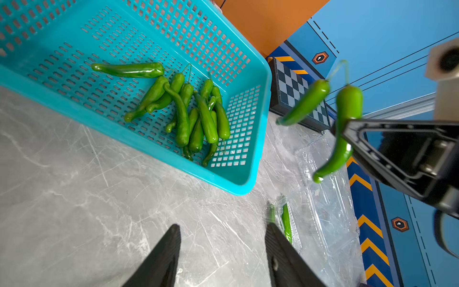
### To reach the curved pepper at pixel [155, 92] from the image centre, should the gripper move towards or away from the image's left edge? Return JSON.
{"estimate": "towards"}

### If an object sitting exactly at the photo's centre swapped places with the teal basket at pixel [58, 36], which way would the teal basket at pixel [58, 36] move, right or left? Return JSON.
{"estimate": "right"}

